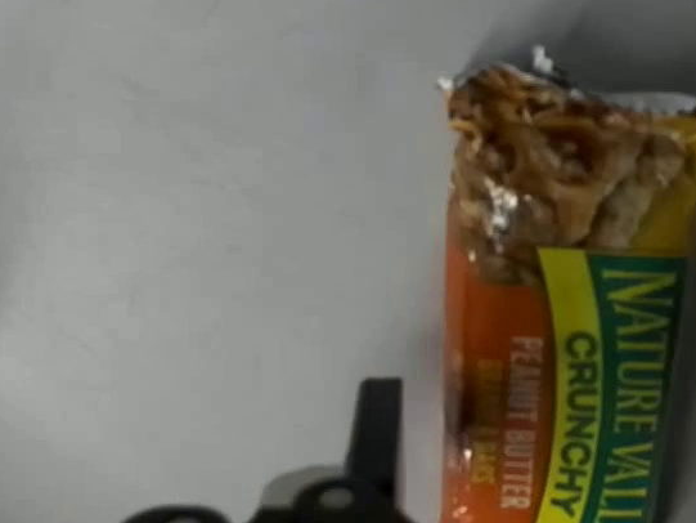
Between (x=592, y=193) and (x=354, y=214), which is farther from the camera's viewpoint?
(x=354, y=214)

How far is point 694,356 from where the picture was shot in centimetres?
18.3

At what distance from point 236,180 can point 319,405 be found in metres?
0.049

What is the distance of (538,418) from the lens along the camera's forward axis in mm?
162

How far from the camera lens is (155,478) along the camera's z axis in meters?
0.200

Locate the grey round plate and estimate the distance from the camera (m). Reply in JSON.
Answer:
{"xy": [117, 251], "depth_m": 0.186}

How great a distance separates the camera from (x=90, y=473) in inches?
7.87

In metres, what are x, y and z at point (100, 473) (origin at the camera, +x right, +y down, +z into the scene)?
(-0.051, 0.045, 0.200)

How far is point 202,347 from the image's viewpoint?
7.52 inches

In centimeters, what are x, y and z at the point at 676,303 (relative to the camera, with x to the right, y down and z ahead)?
(5.5, 0.7, 15.3)

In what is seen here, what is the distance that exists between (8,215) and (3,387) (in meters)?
0.036

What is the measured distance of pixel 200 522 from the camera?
115 mm

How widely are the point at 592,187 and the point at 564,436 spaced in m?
0.045

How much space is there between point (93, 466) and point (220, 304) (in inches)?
1.81

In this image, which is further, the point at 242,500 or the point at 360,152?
the point at 242,500

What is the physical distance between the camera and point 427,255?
0.182 m

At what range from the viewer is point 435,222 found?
7.05 inches

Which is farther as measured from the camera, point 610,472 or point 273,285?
point 273,285
